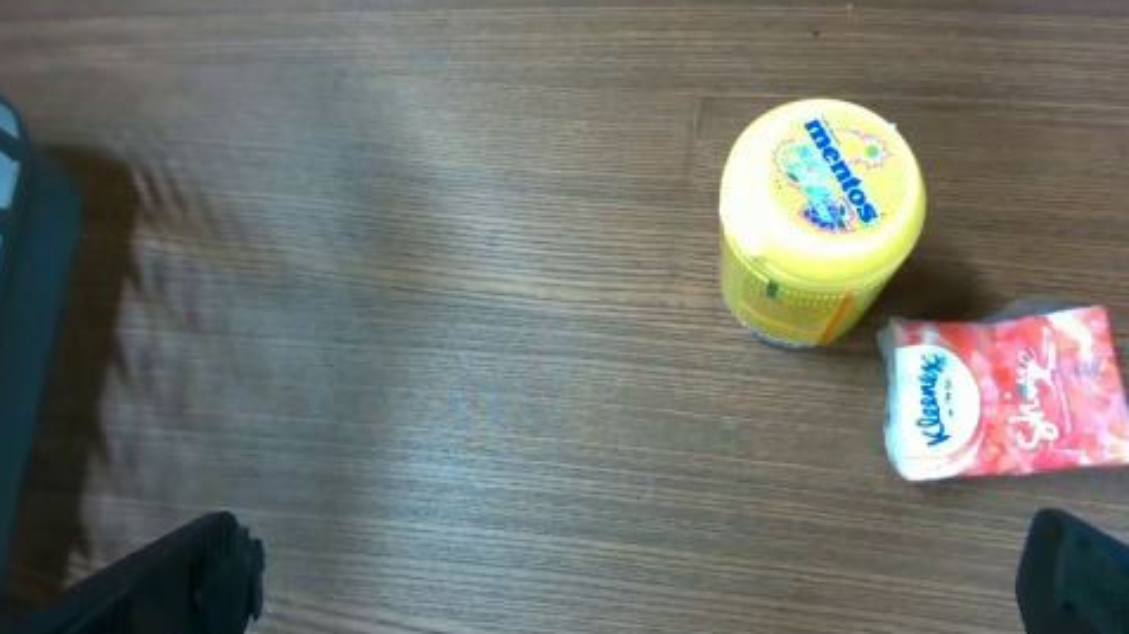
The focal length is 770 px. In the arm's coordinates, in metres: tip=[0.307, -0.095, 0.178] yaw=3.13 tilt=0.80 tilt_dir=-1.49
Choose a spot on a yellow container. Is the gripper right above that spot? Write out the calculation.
Yellow container: pixel (822, 190)
Where the gripper would land: (683, 554)
Offset right in the image ~ 0.042 m
Offset up in the image ~ 0.092 m
Image right, in the arm's axes = (cos(yaw), sin(yaw)) = (cos(3.13), sin(3.13)) = (-1.000, 0.012)
Image up, in the arm's axes = (-sin(yaw), cos(yaw)) = (-0.012, -1.000)
Move = offset right * image right + offset up * image up = 0.042 * (-1.000, 0.012) + 0.092 * (-0.012, -1.000) = (-0.043, -0.091) m
New position = tip + move = (0.307, -0.095) + (-0.043, -0.091) = (0.264, -0.186) m
Distance to move = sqrt((-0.043)**2 + (-0.091)**2) = 0.101 m
Lined up (within 0.02 m)? 0.101 >= 0.02, so no
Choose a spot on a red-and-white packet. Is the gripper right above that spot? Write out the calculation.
Red-and-white packet: pixel (1007, 396)
Where the gripper would land: (683, 554)
Offset right in the image ~ 0.105 m
Offset up in the image ~ 0.048 m
Image right, in the arm's axes = (cos(yaw), sin(yaw)) = (cos(3.13), sin(3.13)) = (-1.000, 0.012)
Image up, in the arm's axes = (-sin(yaw), cos(yaw)) = (-0.012, -1.000)
Move = offset right * image right + offset up * image up = 0.105 * (-1.000, 0.012) + 0.048 * (-0.012, -1.000) = (-0.106, -0.047) m
New position = tip + move = (0.307, -0.095) + (-0.106, -0.047) = (0.201, -0.142) m
Distance to move = sqrt((-0.106)**2 + (-0.047)**2) = 0.116 m
Lined up (within 0.02 m)? 0.116 >= 0.02, so no
